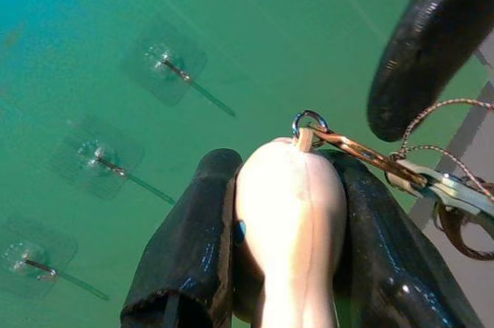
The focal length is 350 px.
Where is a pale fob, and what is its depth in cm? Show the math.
Pixel: (290, 201)
Edges: (244, 237), (343, 237)
Size in pixels = 343 - 244 = 99 px
Actual size ≈ 1.9 cm
Distance from the camera = focal length * actual size / size in pixels = 350 * 1.9 / 99 = 6.7 cm
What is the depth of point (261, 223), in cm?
6.7
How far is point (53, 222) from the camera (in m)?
0.278
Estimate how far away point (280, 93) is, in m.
0.337
